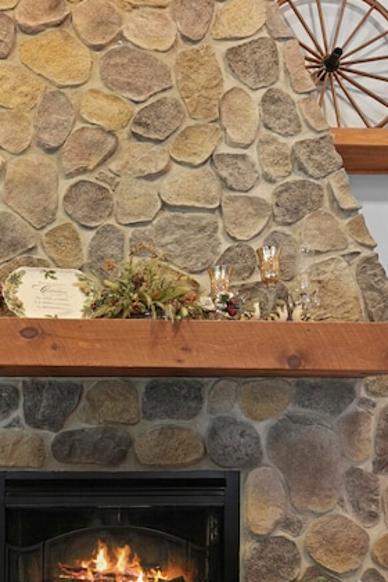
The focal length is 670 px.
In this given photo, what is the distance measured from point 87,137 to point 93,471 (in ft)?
4.13

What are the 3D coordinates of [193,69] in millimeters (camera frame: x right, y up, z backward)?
(-21, 802, -2780)

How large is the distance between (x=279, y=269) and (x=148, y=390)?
658 millimetres

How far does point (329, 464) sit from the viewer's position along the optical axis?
2637mm

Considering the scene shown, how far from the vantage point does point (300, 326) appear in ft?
7.49

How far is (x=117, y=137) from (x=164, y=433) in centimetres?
113

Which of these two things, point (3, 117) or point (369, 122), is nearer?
point (3, 117)

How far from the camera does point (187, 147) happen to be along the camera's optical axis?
8.94 feet

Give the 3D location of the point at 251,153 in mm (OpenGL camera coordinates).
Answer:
(202, 497, -2773)

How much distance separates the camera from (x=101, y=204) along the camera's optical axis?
103 inches

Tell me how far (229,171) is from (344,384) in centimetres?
93

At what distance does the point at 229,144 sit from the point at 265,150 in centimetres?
14

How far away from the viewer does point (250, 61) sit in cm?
282

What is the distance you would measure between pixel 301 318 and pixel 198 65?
104cm

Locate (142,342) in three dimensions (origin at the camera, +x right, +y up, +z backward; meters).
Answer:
(-0.17, -0.17, -2.15)

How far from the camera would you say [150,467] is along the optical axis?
2.54 m

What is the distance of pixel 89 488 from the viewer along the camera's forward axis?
2444 millimetres

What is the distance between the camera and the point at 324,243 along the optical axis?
274cm

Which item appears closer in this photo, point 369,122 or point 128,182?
point 128,182

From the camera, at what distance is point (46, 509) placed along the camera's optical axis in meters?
2.41
